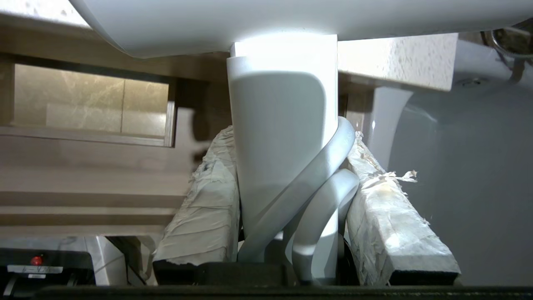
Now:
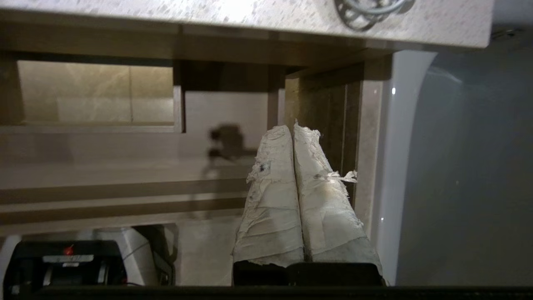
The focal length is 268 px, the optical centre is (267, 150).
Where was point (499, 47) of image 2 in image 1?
[468, 93]
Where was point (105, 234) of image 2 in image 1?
[78, 244]
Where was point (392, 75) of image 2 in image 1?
[373, 109]
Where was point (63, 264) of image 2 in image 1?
[29, 275]
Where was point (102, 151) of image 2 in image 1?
[88, 159]
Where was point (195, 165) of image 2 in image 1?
[181, 180]
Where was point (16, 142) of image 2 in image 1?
out of view
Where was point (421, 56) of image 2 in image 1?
[399, 94]
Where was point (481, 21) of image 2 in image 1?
[446, 68]
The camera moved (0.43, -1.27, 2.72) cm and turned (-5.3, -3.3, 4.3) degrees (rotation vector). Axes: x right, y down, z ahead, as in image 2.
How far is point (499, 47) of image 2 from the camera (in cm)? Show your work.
In image 1: (468, 93)
Lens distortion: small
With the camera's turn undone = (468, 93) rotated by (5.3, 3.3, -4.3) degrees = (493, 46)
Shift in x = 493 - 499 = -6 px, too small to triangulate
Estimated depth ≈ 75.2 cm
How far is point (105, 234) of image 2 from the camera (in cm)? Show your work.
In image 1: (78, 244)
Lens distortion: small
With the camera's turn undone = (78, 244) rotated by (5.3, 3.3, -4.3) degrees = (111, 226)
Shift in y = 226 - 234 = -8 px, too small to triangulate
Estimated depth ≈ 78.5 cm
